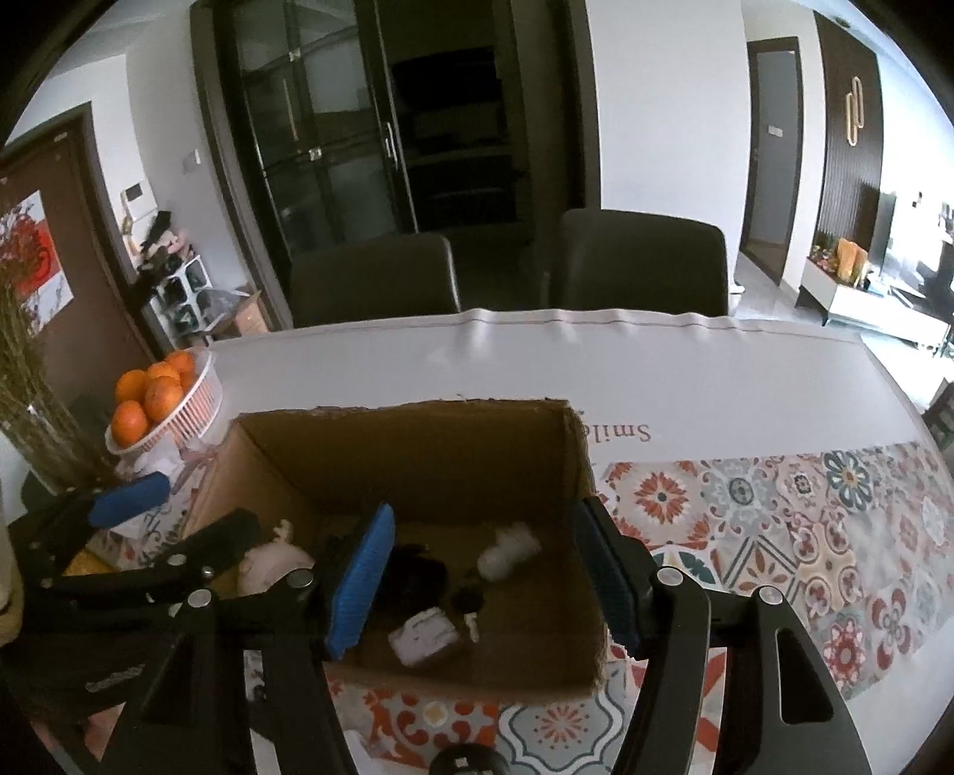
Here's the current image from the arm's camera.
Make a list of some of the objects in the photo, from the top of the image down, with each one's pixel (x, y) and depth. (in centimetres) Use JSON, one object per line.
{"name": "black chair", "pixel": [607, 259], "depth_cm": 66.1}
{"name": "black chair", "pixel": [406, 275], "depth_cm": 61.3}
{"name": "brown cardboard box", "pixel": [248, 319], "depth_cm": 148.7}
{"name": "orange fruit", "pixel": [182, 361], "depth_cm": 48.3}
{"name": "white plastic basket", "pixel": [194, 416], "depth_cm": 42.8}
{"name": "brown cardboard box", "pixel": [451, 474], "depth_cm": 24.9}
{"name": "pink plush toy", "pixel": [263, 565], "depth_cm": 19.4}
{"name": "black fuzzy object", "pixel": [412, 583], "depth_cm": 25.6}
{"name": "black fuzzy object", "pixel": [470, 598], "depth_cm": 25.6}

